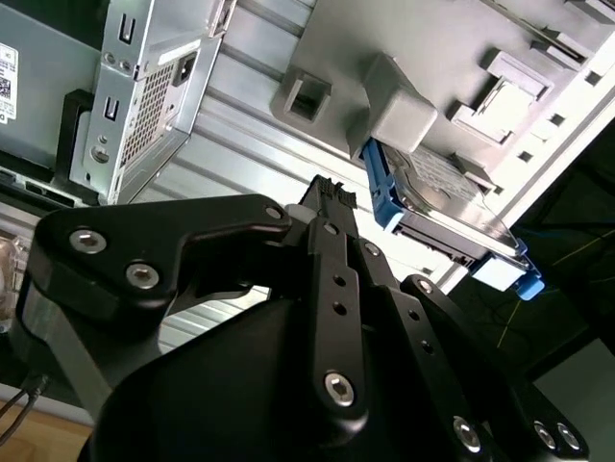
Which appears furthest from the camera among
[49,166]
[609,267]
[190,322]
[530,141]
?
[609,267]

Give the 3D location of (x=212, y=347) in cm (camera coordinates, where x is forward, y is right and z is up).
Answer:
(7.0, -1.7, -2.2)

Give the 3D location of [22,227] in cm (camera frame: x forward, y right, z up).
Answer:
(43.4, -32.7, 0.2)

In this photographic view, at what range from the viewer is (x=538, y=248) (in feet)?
4.50

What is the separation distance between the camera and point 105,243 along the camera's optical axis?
73mm

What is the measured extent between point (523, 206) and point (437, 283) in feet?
0.42

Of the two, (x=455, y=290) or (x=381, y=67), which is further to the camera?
(x=455, y=290)

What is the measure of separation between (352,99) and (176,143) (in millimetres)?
159

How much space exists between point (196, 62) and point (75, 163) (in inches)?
6.23

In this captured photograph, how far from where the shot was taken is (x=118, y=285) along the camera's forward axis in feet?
0.22

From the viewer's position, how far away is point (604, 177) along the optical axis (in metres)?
1.20

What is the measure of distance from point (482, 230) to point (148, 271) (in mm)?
219

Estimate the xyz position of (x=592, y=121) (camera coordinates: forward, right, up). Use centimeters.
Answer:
(33.9, 25.8, 9.7)

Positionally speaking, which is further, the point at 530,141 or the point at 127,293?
the point at 530,141

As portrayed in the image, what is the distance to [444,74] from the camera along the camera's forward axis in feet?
1.04

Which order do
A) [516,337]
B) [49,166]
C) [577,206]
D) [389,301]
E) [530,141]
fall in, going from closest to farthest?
[389,301] → [49,166] → [530,141] → [577,206] → [516,337]

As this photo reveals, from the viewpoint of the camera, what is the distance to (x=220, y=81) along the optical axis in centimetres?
33.6

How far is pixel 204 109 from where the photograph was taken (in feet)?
1.15

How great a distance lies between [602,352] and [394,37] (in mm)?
1803

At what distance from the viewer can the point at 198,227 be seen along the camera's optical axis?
0.09 meters

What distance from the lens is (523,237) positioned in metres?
1.35

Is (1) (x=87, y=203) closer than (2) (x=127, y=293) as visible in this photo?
No

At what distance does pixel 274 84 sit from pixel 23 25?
19.3 cm
